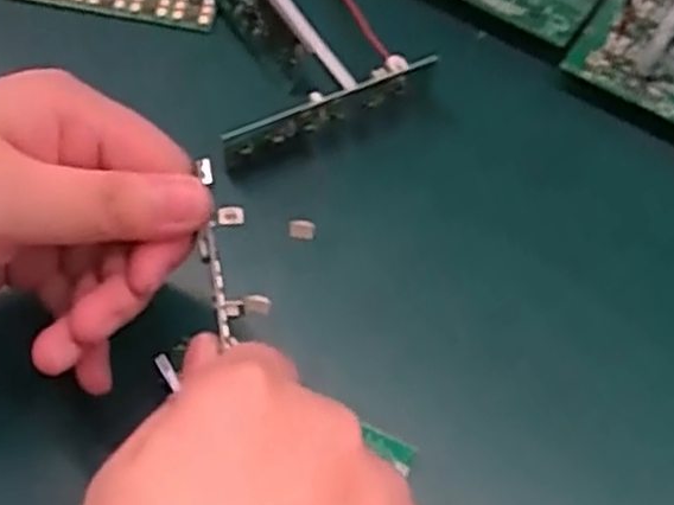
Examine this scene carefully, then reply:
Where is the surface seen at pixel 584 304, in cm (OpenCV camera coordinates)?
(10.7, 2.3, 40.1)

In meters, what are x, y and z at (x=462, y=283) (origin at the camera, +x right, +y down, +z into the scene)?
(0.053, 0.014, 0.389)

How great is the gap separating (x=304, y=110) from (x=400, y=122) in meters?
0.042

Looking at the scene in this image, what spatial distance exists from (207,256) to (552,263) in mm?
194

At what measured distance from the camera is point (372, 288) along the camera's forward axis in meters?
0.379

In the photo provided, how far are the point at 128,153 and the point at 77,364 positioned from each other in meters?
0.062

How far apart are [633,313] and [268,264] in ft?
0.536

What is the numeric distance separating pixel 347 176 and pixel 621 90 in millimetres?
106

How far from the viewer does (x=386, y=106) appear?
1.118ft

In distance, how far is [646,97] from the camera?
34.5cm

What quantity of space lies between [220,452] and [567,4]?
0.839 ft

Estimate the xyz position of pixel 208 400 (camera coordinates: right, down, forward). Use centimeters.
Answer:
(-2.9, 3.3, 20.1)

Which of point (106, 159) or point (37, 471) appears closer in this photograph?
point (106, 159)

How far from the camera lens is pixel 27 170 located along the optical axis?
0.230m

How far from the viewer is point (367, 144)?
0.345 m

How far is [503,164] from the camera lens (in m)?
0.367

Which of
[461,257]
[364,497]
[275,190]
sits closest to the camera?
[364,497]

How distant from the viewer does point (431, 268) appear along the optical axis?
0.382m

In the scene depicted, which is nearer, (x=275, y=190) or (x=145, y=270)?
(x=145, y=270)

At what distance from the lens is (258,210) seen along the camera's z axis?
1.109 feet

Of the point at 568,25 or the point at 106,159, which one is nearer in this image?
the point at 106,159

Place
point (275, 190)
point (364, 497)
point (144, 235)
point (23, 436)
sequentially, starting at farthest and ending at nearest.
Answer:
point (275, 190)
point (23, 436)
point (144, 235)
point (364, 497)

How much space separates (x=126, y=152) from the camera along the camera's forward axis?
0.795 ft
